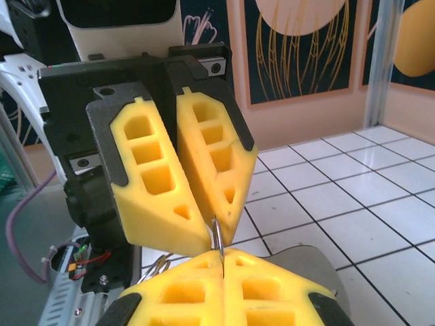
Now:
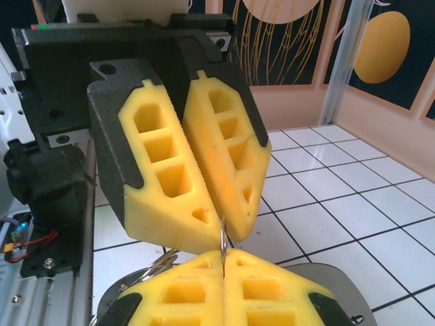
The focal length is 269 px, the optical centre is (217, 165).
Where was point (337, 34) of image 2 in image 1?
[369, 33]
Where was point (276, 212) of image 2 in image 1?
[318, 222]
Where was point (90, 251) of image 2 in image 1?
[138, 268]
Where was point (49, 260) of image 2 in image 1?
[104, 277]
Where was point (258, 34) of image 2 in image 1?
[284, 48]
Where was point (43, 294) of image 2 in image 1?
[100, 308]
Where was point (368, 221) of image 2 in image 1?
[426, 224]
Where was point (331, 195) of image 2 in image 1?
[381, 200]
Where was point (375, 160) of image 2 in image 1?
[432, 158]
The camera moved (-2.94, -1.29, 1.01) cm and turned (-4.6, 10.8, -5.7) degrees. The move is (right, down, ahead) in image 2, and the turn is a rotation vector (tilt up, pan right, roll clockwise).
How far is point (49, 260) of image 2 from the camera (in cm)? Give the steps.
Same point in image 1: (104, 277)
Lens distortion: small
With the camera's turn undone = (104, 277) rotated by (4.6, -10.8, 5.7) degrees = (32, 248)
Shift in x = 32 - 49 = -17 px
Pixels from centre = 32 - 217 = -185 px
Depth = (focal length * move right - pixels from centre * move ahead) / shift = (269 * (-2.94) - (-185) * 1.01) / (-17) = (-790.86 - (-186.85)) / (-17) = -604.01 / (-17) = 35.5 cm
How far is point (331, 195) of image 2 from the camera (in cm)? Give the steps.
Same point in image 1: (381, 200)
Lens distortion: small
With the camera's turn undone = (381, 200) rotated by (4.6, -10.8, 5.7) degrees = (314, 188)
Shift in x = 314 - 331 = -17 px
Pixels from centre = 314 - 217 = 97 px
Depth = (focal length * move right - pixels from centre * move ahead) / shift = (269 * (-2.94) - 97 * 1.01) / (-17) = (-790.86 - 97.97) / (-17) = -888.83 / (-17) = 52.3 cm
